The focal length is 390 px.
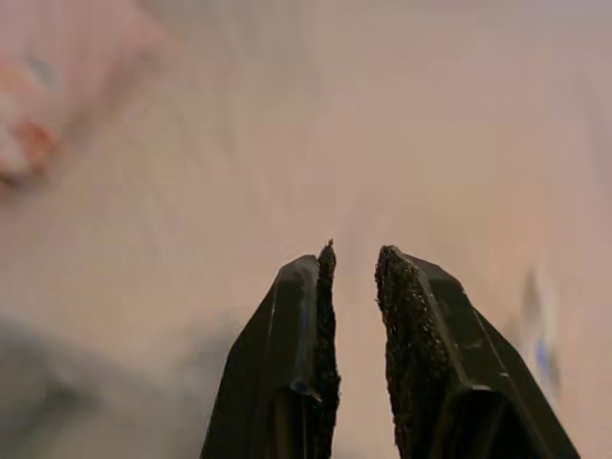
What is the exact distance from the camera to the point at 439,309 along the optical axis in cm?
7.1

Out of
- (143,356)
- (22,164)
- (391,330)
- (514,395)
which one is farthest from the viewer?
(22,164)

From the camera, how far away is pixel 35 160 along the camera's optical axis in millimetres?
552

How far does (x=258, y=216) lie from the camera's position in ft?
1.74

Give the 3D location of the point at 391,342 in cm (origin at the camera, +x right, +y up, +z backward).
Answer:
(1.9, -2.6, -8.6)

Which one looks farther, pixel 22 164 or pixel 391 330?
pixel 22 164

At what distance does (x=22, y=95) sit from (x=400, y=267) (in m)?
0.63

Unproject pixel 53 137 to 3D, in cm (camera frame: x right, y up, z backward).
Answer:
(-37.8, 13.2, -57.0)

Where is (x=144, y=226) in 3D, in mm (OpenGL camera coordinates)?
(-225, -1, -535)

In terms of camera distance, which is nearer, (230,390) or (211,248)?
(230,390)

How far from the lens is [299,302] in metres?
0.07

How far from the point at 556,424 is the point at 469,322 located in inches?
0.74

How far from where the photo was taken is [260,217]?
0.53 metres

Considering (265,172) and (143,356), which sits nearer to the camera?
(143,356)

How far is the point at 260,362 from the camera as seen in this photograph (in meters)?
0.06

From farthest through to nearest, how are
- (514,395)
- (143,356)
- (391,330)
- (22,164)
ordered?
(22,164), (143,356), (391,330), (514,395)

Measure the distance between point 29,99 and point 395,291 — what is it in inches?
24.96

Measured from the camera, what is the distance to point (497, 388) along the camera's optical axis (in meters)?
0.06

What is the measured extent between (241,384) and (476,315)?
4.4cm

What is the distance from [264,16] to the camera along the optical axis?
84.1 cm

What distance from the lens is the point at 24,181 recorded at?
0.57 metres

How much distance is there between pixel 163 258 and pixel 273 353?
479 millimetres
